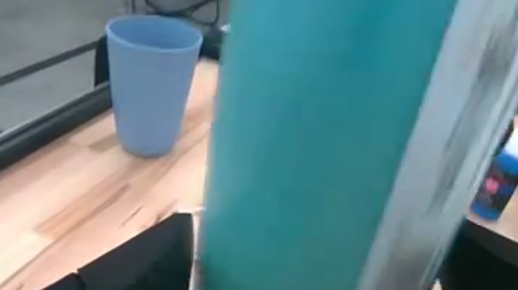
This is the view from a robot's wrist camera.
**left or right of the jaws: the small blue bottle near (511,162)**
right

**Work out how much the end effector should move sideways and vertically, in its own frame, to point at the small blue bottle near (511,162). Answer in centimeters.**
21.9 to the right / 11.6 down

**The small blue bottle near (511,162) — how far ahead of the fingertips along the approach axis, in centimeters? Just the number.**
34.8

